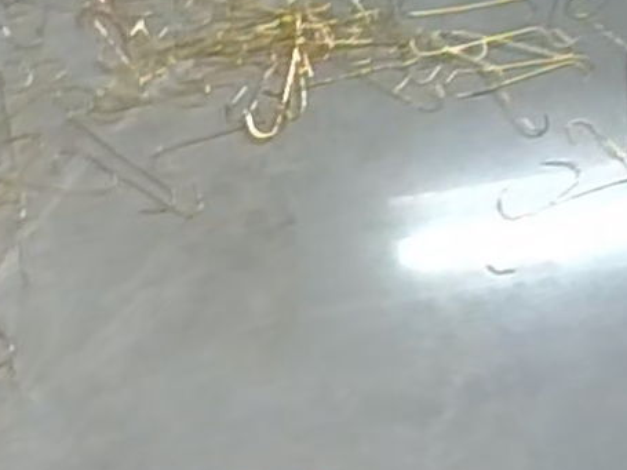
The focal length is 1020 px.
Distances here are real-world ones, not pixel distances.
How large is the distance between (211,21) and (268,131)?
6.4cm

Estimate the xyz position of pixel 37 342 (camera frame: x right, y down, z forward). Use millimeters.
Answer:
(-101, 39, 367)

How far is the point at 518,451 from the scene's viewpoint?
0.371 meters

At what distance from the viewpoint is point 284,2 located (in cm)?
46.0

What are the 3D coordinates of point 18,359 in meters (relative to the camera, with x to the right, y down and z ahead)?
(-0.107, 0.045, 0.363)

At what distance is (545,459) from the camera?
1.220 feet

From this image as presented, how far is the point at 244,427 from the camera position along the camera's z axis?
0.361m

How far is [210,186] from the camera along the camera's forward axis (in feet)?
1.346

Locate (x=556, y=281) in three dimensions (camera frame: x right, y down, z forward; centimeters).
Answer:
(9.3, 1.8, 41.0)

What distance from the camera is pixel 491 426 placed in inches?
14.74

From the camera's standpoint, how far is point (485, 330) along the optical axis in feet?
1.281

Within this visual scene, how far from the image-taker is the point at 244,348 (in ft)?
1.241

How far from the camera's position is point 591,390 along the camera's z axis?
389 mm

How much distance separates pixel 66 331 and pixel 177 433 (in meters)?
0.057

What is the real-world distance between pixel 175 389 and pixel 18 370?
58 mm
